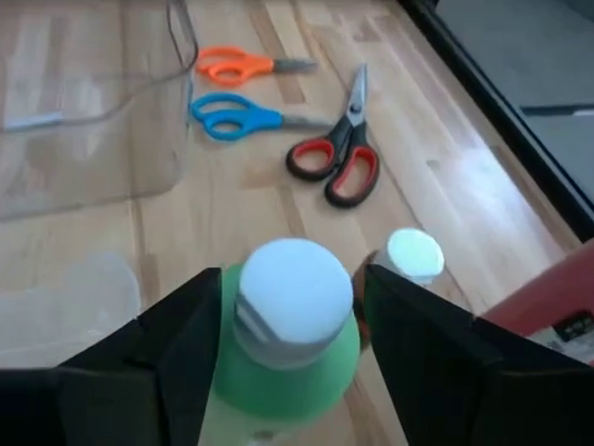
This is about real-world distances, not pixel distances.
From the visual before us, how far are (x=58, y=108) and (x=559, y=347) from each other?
37.7 cm

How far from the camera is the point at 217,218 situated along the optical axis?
0.29m

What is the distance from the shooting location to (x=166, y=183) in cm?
29.5

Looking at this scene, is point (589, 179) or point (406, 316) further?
point (589, 179)

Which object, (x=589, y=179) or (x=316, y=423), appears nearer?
(x=316, y=423)

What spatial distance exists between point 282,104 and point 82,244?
21.8 cm

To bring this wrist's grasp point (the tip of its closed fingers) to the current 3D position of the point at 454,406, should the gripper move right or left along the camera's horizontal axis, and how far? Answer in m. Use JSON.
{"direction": "right", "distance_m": 0.025}

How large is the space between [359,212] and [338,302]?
234mm

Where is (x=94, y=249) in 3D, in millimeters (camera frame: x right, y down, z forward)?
(-136, 18, 261)

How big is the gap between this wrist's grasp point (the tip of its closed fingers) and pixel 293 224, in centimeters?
19.6

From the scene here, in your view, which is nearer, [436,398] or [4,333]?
[436,398]

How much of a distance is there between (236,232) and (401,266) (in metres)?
0.14

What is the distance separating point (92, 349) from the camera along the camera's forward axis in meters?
0.06

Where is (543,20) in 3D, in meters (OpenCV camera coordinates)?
(1.525, -1.255, 2.610)

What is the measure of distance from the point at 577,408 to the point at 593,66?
2975 mm

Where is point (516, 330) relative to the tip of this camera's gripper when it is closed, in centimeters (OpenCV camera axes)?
(10.1, 3.2, 8.7)

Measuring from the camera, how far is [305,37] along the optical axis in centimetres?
45.4

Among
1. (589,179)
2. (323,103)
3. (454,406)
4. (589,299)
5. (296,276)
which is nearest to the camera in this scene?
(454,406)

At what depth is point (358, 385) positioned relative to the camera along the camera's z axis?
24.7cm

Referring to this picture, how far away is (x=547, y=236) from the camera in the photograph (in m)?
0.35

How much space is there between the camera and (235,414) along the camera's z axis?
10.8 centimetres

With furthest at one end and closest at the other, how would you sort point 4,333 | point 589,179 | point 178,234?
point 589,179, point 178,234, point 4,333

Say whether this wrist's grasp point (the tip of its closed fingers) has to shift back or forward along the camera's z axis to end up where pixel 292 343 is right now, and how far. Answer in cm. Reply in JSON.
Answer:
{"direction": "back", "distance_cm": 2.1}

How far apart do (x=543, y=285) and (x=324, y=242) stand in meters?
0.15

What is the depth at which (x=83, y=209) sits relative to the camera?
0.28m

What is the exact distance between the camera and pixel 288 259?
99 mm

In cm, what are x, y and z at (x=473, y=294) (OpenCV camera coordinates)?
(12.6, 5.1, 30.1)
